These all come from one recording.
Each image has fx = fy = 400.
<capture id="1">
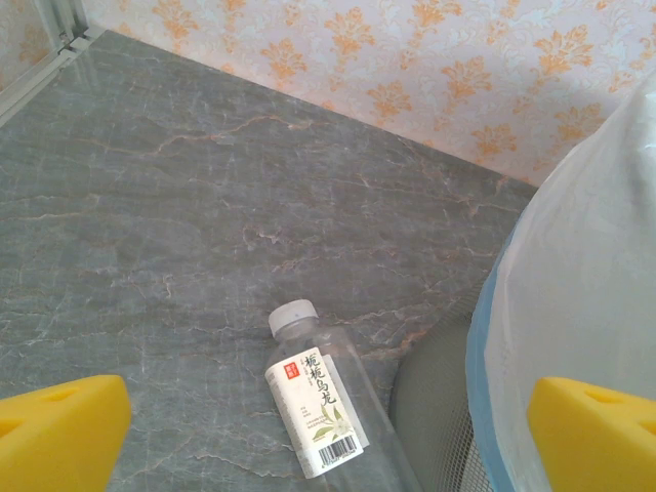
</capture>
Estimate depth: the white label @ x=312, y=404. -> I'd say 28.7 cm.
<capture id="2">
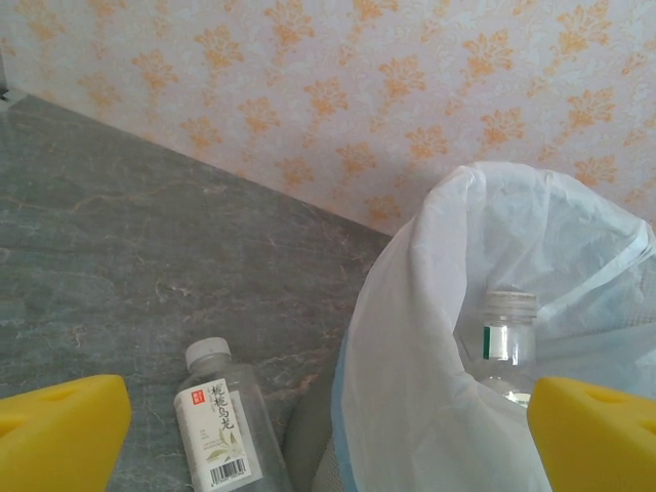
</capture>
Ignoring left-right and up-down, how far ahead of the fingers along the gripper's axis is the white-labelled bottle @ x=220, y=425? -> It's 15.8 cm.
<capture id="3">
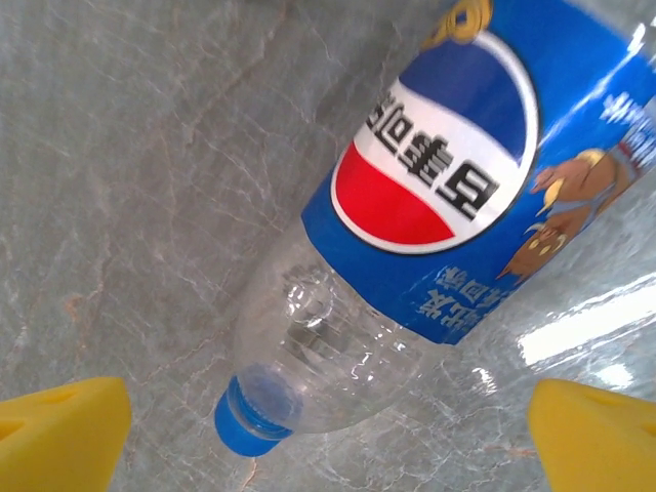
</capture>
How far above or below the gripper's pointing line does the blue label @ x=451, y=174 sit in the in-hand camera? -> 4.7 cm up relative to the gripper axis.
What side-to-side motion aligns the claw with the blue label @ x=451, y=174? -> Estimate: 2.7 cm to the right.
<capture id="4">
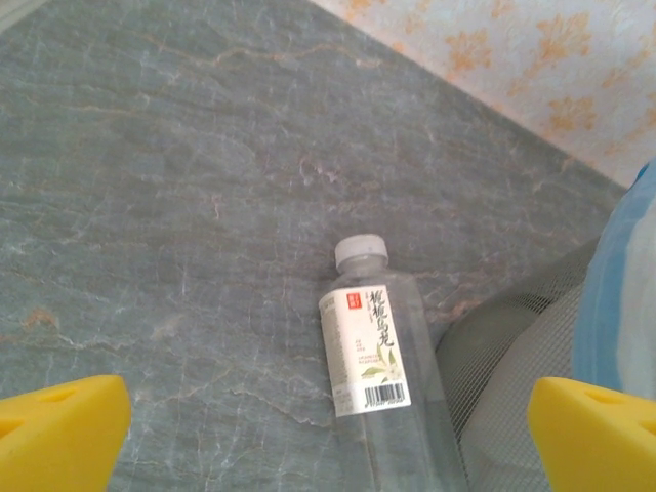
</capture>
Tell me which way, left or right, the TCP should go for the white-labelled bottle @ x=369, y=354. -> Right, no doubt.
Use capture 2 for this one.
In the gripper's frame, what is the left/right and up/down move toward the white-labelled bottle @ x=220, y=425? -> Shift it 8.6 cm to the left and 19.9 cm down.
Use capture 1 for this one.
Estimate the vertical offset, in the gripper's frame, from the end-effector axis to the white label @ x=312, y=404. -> 15.5 cm down in the tool frame.
